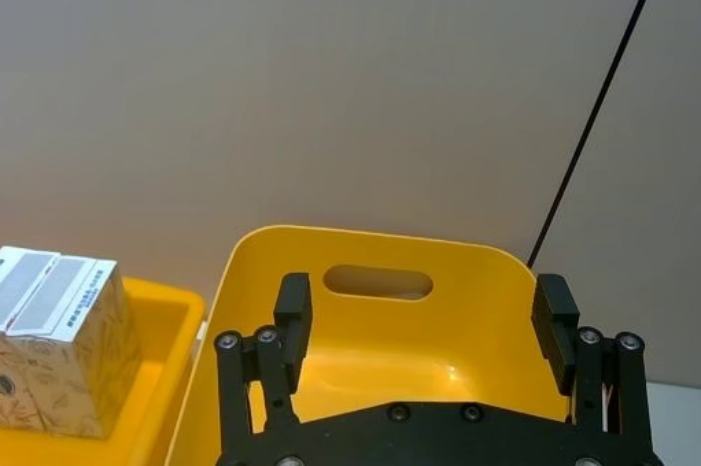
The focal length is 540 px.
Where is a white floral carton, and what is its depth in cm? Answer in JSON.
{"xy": [73, 333], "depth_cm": 28.3}
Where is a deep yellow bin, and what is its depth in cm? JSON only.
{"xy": [460, 343], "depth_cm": 42.9}
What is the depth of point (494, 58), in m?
0.306
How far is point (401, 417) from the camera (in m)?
0.121
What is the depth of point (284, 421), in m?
0.127
